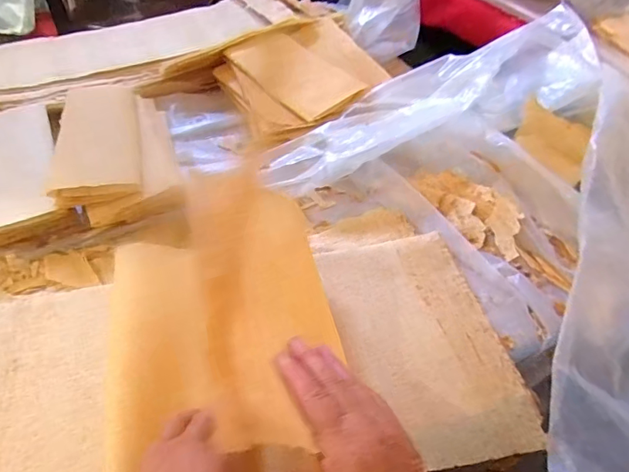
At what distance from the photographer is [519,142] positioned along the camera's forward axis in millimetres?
619

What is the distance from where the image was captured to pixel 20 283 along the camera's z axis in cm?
52.3

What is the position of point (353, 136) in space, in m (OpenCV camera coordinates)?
(0.051, -0.136, 0.640)

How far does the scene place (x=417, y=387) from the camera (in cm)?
46.0

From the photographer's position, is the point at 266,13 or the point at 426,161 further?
the point at 266,13

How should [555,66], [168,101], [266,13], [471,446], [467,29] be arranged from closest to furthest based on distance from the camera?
[471,446] < [555,66] < [168,101] < [467,29] < [266,13]

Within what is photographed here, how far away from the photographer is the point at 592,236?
1.593 feet

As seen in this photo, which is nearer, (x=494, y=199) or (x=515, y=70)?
(x=494, y=199)

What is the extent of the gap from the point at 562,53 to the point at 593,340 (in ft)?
1.318

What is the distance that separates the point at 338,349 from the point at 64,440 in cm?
26.9

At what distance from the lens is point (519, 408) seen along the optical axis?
1.517 feet

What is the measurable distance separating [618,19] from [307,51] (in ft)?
1.583

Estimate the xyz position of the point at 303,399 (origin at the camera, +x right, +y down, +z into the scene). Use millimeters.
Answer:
(-9, 115, 321)

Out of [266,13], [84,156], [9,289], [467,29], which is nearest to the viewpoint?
[9,289]

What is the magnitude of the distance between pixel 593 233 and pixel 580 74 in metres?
0.267

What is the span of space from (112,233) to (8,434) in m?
0.260

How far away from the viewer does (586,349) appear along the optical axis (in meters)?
0.458

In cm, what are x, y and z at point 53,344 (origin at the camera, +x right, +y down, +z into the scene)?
(-28.3, 11.7, 46.6)

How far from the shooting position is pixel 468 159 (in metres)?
0.650

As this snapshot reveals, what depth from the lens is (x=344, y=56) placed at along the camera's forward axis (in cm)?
78.7

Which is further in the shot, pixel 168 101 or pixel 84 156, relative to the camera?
pixel 168 101

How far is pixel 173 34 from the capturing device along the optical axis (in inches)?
39.42

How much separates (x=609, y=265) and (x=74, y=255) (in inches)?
23.53
